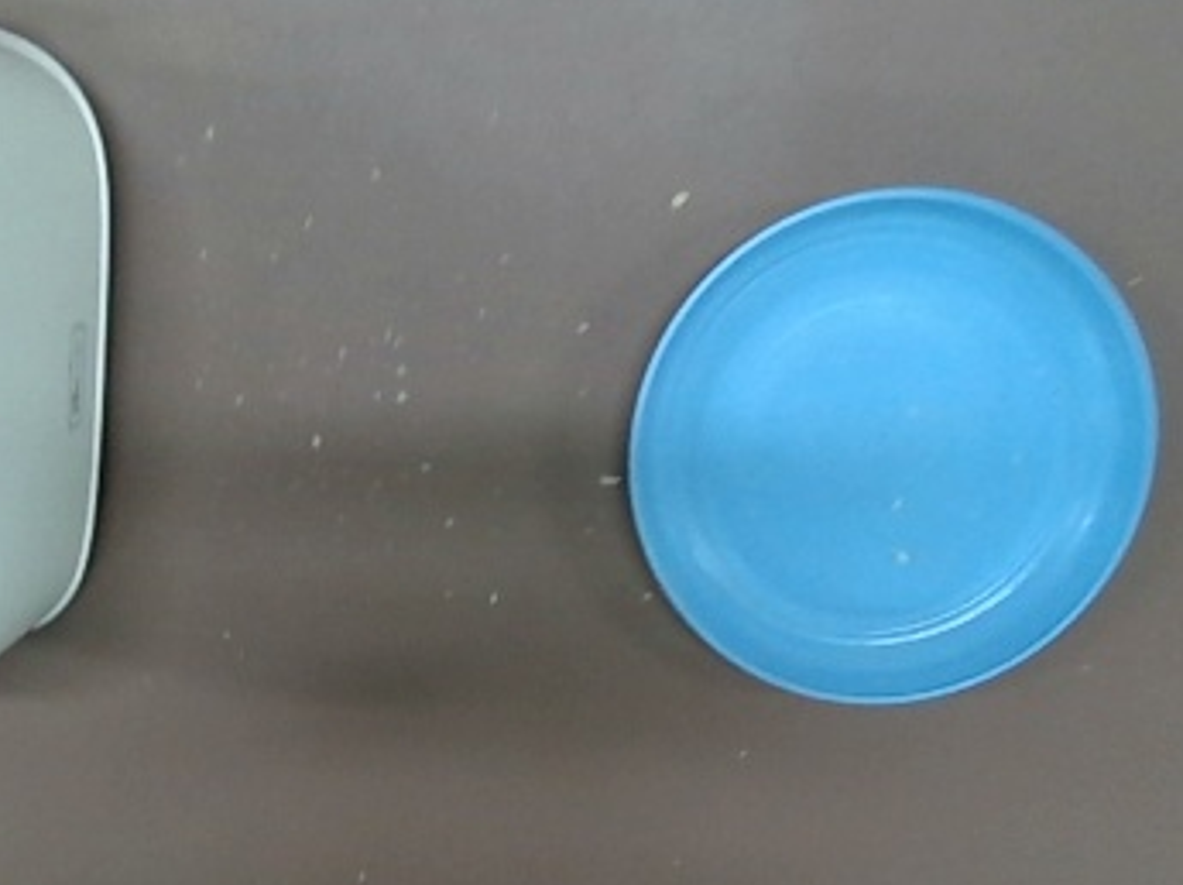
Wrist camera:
The estimated width of the plate located at <893, 433> is 19.9 cm.
In camera coordinates, the plate located at <893, 433> has a depth of 52.1 cm.
